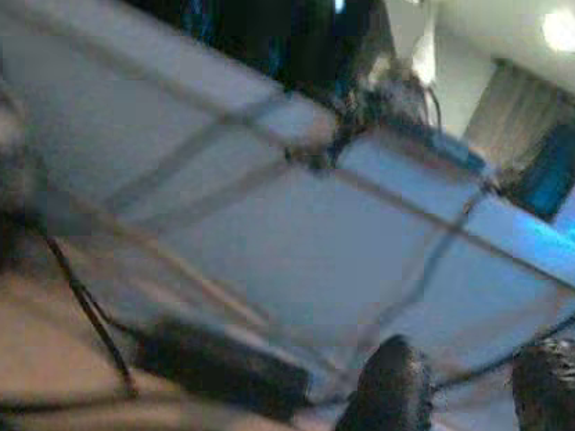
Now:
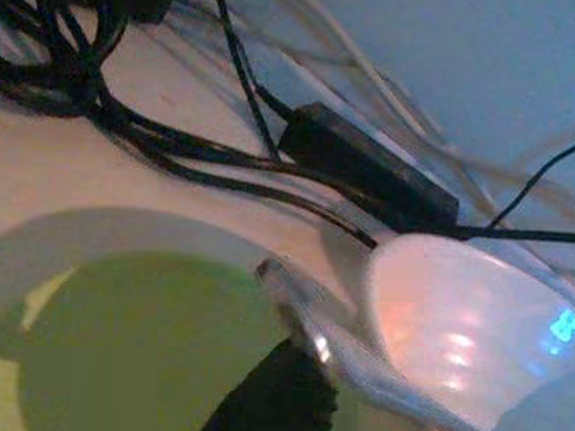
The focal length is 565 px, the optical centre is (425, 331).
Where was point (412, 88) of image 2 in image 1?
[247, 286]
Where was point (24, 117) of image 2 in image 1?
out of view
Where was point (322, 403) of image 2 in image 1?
on the gripper
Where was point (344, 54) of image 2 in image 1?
[182, 270]
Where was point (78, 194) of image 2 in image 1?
out of view
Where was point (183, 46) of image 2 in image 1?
[29, 293]
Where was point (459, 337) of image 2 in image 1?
out of view
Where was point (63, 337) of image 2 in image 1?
out of view
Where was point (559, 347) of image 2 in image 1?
out of view
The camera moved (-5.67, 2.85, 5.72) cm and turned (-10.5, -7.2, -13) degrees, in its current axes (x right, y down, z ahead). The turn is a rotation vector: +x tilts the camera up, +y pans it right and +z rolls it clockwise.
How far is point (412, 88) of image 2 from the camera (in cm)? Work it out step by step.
Match in image 1: (247, 286)
Lens distortion: small
Without the rotation = (247, 286) rotated by (10.5, 7.2, 13) degrees = (343, 151)
Disparity in x = 343 - 412 = -69 px
Pixels from centre = 343 - 425 = -82 px
Depth = (focal length * move right - pixels from centre * move ahead) / disparity = (565 * (-5.67) - (-82) * 5.72) / (-69) = (-3203.55 - (-469.04)) / (-69) = -2734.51 / (-69) = 39.6 cm
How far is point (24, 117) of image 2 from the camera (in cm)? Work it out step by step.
Match in image 1: out of view, so can't triangulate
Estimated depth: about 23.6 cm
